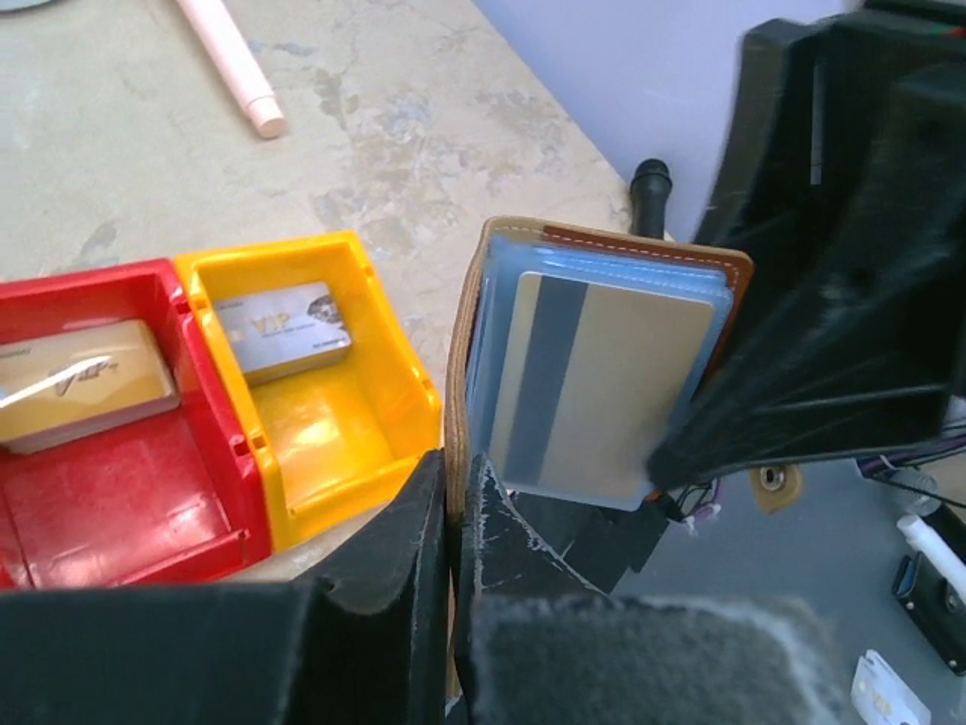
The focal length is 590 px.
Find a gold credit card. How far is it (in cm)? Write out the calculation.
Pixel: (76, 384)
Opposite edges: (70, 332), (91, 432)
Span in the image = √((91 - 70)² + (432 - 332)²) = 102 px
Real span ≈ 6.0 cm
Distance = focal length × real span / span in the image = 590 × 6.0 / 102 = 34.7 cm
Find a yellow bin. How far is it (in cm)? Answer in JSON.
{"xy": [340, 431], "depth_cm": 42.5}
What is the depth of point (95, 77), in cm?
44.7
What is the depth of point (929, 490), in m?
0.672
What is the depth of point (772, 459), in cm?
17.4
